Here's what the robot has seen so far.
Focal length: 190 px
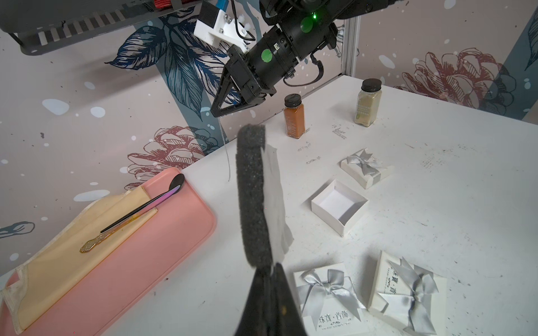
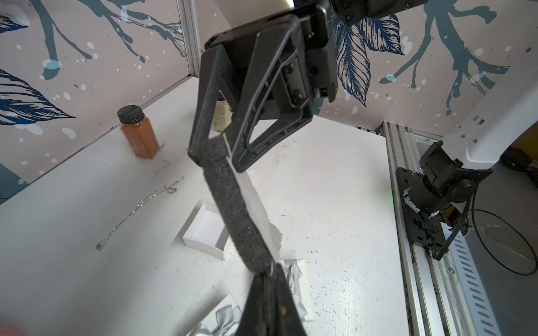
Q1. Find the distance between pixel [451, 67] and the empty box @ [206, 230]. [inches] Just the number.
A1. 28.5

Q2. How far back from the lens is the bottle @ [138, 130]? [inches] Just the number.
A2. 14.9

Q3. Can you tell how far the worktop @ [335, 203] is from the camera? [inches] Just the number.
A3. 16.4

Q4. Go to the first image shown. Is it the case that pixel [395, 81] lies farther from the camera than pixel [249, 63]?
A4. Yes.

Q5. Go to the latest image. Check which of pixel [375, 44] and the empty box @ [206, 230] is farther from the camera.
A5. pixel [375, 44]

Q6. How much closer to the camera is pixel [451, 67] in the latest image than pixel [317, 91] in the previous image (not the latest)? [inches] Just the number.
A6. 7.7

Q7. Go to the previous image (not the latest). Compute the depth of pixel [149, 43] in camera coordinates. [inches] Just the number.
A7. 16.2

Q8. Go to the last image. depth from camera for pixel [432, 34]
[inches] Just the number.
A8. 18.8

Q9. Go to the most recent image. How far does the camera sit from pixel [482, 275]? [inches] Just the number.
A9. 13.7

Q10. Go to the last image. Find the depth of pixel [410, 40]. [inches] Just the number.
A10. 19.6

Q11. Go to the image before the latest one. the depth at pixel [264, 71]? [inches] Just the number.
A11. 10.2

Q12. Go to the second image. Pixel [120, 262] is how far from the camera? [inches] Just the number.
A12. 11.7

